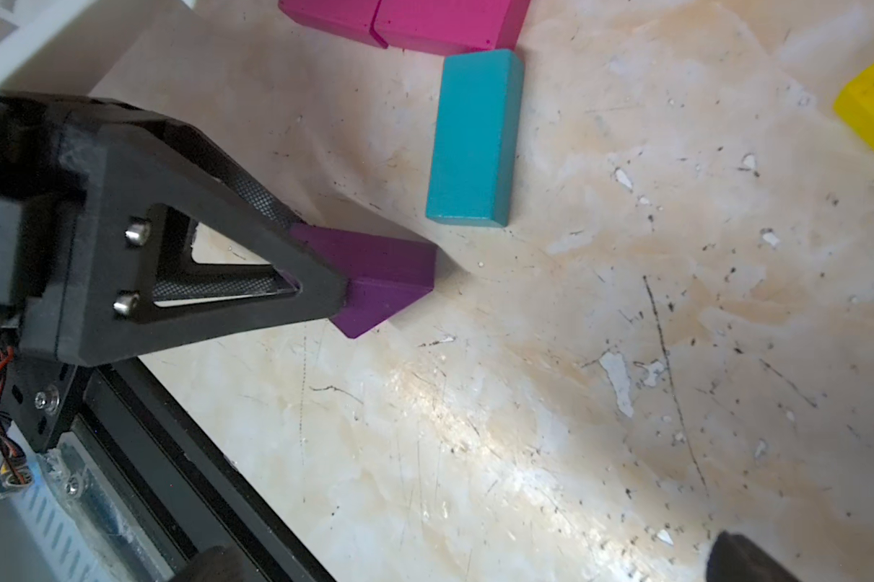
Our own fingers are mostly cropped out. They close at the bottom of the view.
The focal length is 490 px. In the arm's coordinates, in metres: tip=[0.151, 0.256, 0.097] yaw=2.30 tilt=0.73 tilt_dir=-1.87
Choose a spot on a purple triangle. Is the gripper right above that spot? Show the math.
Purple triangle: pixel (379, 267)
Spot straight below the gripper: (579, 476)
Gap right in the image ≈ -0.067 m
Gap up in the image ≈ 0.071 m
Image right, in the arm's axes = (cos(yaw), sin(yaw)) = (cos(2.30), sin(2.30)) = (-0.666, 0.746)
Image up, in the arm's axes = (-sin(yaw), cos(yaw)) = (-0.746, -0.666)
Move = gap right × image right + gap up × image up = -0.067 × (-0.666, 0.746) + 0.071 × (-0.746, -0.666) = (-0.008, -0.097) m
Goal = tip + move = (0.151, 0.256) + (-0.008, -0.097) = (0.143, 0.159) m
Distance to move = √((-0.008)² + (-0.097)²) = 0.097 m
Lined up (within 0.02 m)? 0.097 ≥ 0.02, so no
